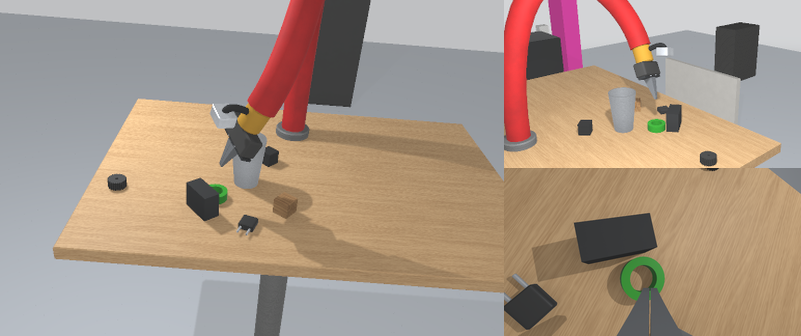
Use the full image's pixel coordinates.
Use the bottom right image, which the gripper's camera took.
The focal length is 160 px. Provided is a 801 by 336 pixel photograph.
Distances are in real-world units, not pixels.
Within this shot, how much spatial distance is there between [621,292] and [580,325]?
2.23 inches

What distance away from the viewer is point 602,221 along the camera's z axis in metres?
0.15

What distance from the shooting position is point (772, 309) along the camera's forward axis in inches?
10.18

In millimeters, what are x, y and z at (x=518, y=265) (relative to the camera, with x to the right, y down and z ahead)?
(-143, 14, 171)

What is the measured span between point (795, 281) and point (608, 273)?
0.31 m

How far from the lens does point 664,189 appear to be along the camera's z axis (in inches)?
9.00

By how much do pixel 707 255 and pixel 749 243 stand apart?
81mm

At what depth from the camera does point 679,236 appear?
22.7 cm

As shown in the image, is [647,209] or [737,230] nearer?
[647,209]

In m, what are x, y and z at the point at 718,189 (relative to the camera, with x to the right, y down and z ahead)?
(0.105, -0.099, 0.255)

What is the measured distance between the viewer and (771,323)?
25.5 centimetres

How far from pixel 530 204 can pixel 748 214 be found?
0.31m

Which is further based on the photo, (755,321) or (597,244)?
(755,321)

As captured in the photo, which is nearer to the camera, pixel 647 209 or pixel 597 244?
pixel 597 244

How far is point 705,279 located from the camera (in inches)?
9.09

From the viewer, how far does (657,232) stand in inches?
8.61

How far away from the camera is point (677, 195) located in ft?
0.77
